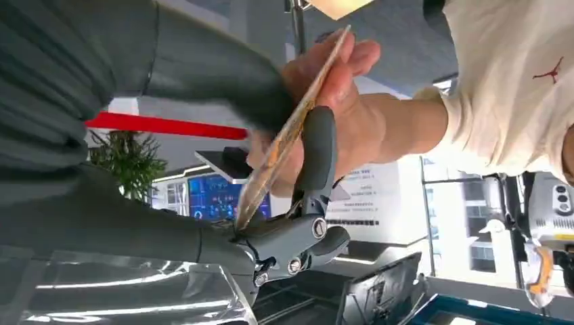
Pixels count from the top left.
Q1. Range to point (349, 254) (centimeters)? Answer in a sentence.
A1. Point (349, 254) is at a depth of 497.4 cm.

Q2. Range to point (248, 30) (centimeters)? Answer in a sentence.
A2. Point (248, 30) is at a depth of 115.9 cm.

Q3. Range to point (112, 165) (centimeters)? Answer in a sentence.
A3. Point (112, 165) is at a depth of 250.3 cm.

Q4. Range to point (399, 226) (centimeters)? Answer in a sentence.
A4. Point (399, 226) is at a depth of 454.0 cm.

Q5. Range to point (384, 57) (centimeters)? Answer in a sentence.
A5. Point (384, 57) is at a depth of 251.0 cm.

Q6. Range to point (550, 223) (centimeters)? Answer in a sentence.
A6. Point (550, 223) is at a depth of 125.8 cm.

